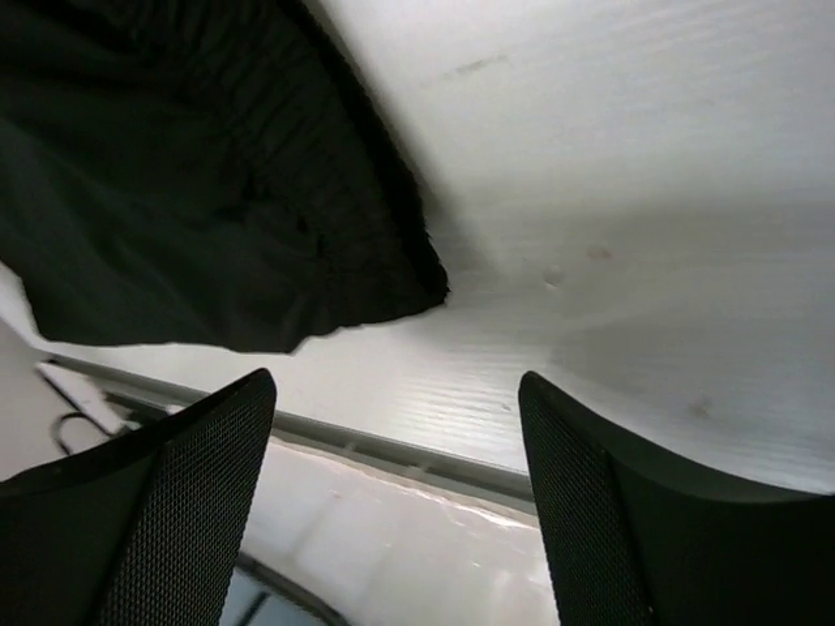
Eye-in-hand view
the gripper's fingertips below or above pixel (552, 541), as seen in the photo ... above
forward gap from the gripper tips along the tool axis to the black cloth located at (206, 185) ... 4.9 cm
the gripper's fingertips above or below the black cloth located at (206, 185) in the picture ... below
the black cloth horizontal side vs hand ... left
